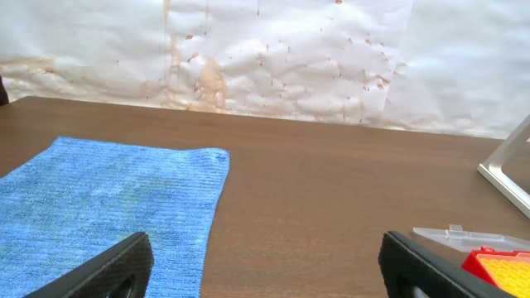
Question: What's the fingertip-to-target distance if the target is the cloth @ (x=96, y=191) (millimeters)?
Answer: 342

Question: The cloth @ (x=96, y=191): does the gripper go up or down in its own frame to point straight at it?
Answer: down

